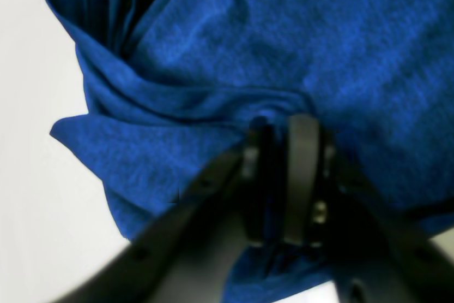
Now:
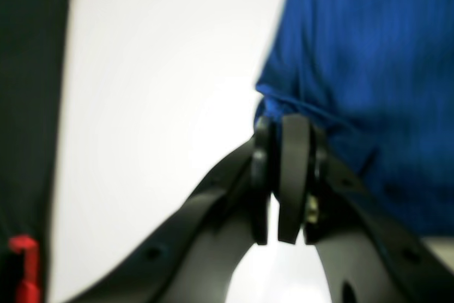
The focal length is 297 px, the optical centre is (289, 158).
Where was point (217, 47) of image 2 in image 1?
[52, 173]
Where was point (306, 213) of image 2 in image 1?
on the gripper
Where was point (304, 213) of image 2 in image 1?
on the gripper
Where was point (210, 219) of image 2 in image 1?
on the gripper
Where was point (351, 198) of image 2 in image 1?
on the gripper
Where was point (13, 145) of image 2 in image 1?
out of view
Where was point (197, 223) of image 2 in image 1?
on the gripper
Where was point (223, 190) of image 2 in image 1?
on the gripper
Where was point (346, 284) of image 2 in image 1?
on the gripper
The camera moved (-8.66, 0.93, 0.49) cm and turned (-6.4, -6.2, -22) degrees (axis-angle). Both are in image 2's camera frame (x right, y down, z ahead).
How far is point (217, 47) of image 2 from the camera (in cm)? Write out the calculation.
Same point in image 1: (52, 173)
Lens distortion: small
Corrected for the turn = (52, 173) rotated by (6.4, 6.2, 22) degrees = (113, 62)
Shift in x = 113 - 217 = -104 px
Pixels from centre = 113 - 289 = -176 px
Depth = (focal length * move right - pixels from centre * move ahead) / shift = (297 * (-8.66) - (-176) * 0.49) / (-104) = (-2572.02 - (-86.24)) / (-104) = -2485.78 / (-104) = 23.9 cm
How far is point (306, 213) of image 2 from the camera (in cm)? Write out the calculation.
Same point in image 1: it moves with the camera, so can't triangulate
Estimated depth: about 9.9 cm
